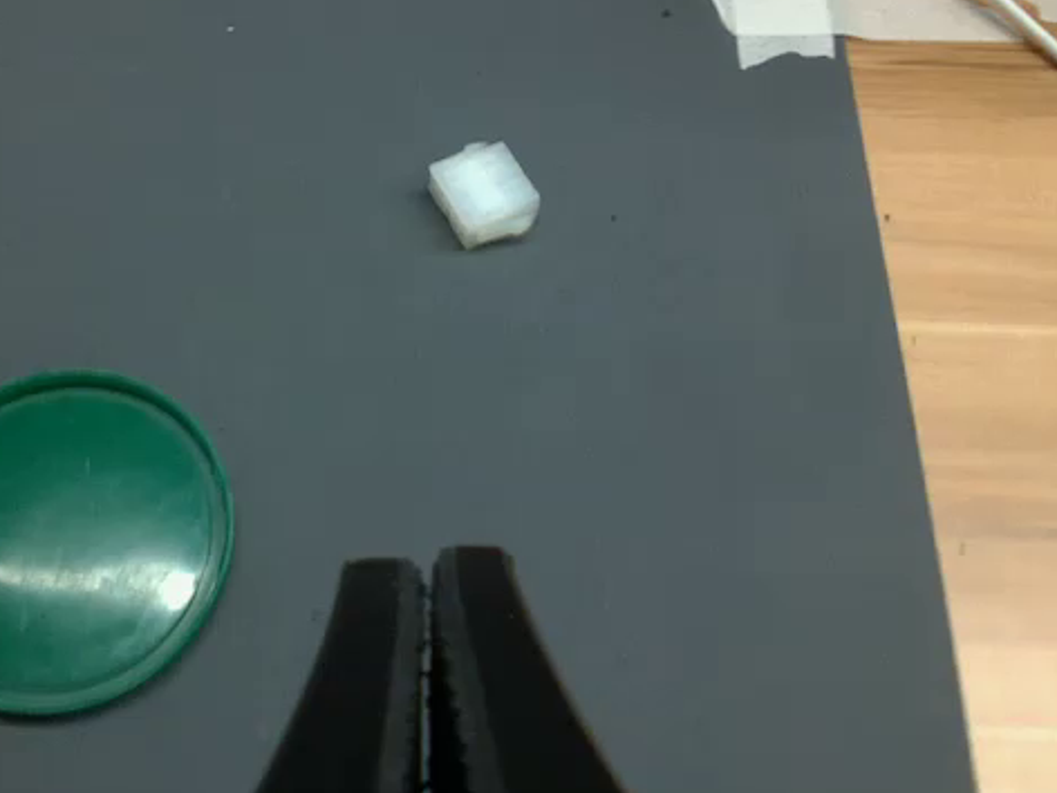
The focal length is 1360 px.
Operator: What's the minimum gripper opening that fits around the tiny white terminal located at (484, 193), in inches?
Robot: About 1.0 inches across.
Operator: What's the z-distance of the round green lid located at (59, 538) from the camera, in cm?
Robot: Looks like 33.9 centimetres.
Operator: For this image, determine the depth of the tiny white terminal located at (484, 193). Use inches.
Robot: I'd estimate 15.1 inches.
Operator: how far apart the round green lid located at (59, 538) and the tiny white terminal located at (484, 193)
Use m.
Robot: 0.148 metres or so.
